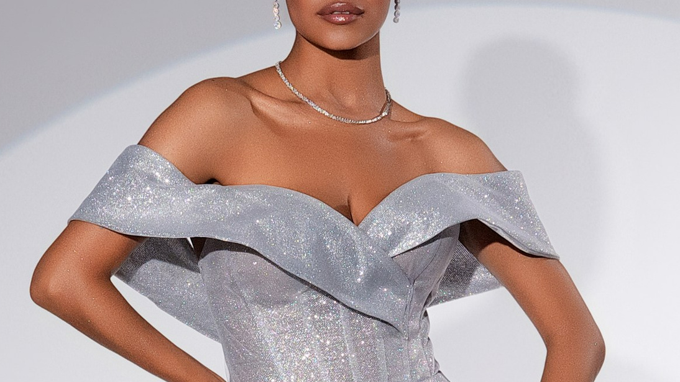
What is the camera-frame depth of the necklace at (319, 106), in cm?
397.0
